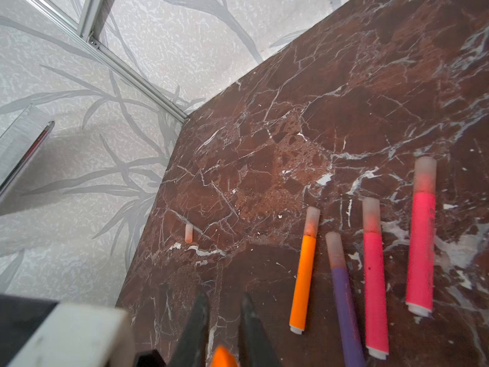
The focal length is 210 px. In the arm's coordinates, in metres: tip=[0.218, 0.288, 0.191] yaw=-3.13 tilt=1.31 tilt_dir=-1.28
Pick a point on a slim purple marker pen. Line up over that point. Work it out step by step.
Slim purple marker pen: at (345, 308)
Spot straight below the gripper: (359, 337)
Offset right in the picture: about -0.003 m
Offset up in the picture: about 0.021 m
Picture right, in the arm's axes = (cos(yaw), sin(yaw)) = (cos(-3.13), sin(-3.13)) = (-1.000, -0.012)
Picture up, in the arm's axes = (-sin(yaw), cos(yaw)) = (0.012, -1.000)
Move = offset right * picture right + offset up * picture up = -0.003 * (-1.000, -0.012) + 0.021 * (0.012, -1.000) = (0.003, -0.021) m
Target = tip + move = (0.218, 0.288) + (0.003, -0.021) = (0.221, 0.267) m
Distance to move = sqrt(0.003^2 + (-0.021)^2) = 0.021 m
Lined up before the move (within 0.02 m)? 0.021 >= 0.02, so no
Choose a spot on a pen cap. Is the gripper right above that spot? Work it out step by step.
Pen cap: at (424, 182)
Spot straight below the gripper: (359, 337)
Offset right in the picture: about 0.103 m
Offset up in the picture: about 0.103 m
Picture right, in the arm's axes = (cos(yaw), sin(yaw)) = (cos(-3.13), sin(-3.13)) = (-1.000, -0.012)
Picture up, in the arm's axes = (-sin(yaw), cos(yaw)) = (0.012, -1.000)
Move = offset right * picture right + offset up * picture up = 0.103 * (-1.000, -0.012) + 0.103 * (0.012, -1.000) = (-0.102, -0.104) m
Target = tip + move = (0.218, 0.288) + (-0.102, -0.104) = (0.116, 0.184) m
Distance to move = sqrt((-0.102)^2 + (-0.104)^2) = 0.146 m
Lined up (within 0.02 m)? 0.146 >= 0.02, so no
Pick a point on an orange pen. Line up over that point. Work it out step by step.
Orange pen: at (312, 220)
Spot straight below the gripper: (359, 337)
Offset right in the picture: about -0.007 m
Offset up in the picture: about 0.113 m
Picture right, in the arm's axes = (cos(yaw), sin(yaw)) = (cos(-3.13), sin(-3.13)) = (-1.000, -0.012)
Picture up, in the arm's axes = (-sin(yaw), cos(yaw)) = (0.012, -1.000)
Move = offset right * picture right + offset up * picture up = -0.007 * (-1.000, -0.012) + 0.113 * (0.012, -1.000) = (0.008, -0.113) m
Target = tip + move = (0.218, 0.288) + (0.008, -0.113) = (0.226, 0.175) m
Distance to move = sqrt(0.008^2 + (-0.113)^2) = 0.113 m
Lined up before the move (within 0.02 m)? 0.113 >= 0.02, so no
